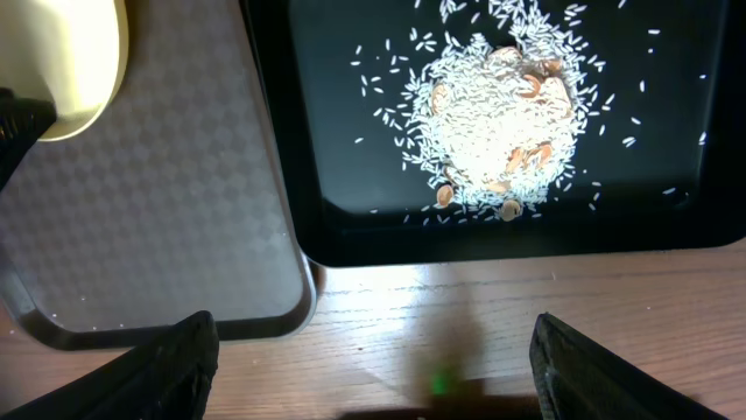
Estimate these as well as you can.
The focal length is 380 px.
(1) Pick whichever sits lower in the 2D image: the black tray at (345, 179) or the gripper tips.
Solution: the gripper tips
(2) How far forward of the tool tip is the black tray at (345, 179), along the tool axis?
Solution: 184 mm
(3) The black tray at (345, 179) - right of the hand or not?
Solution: no
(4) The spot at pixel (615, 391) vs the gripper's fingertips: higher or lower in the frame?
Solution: lower
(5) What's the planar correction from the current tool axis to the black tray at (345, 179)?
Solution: 18 mm left, 23 mm down
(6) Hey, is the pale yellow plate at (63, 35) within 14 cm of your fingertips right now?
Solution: no
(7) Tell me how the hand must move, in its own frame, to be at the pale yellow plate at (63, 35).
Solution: 217 mm left, 72 mm up, 217 mm forward
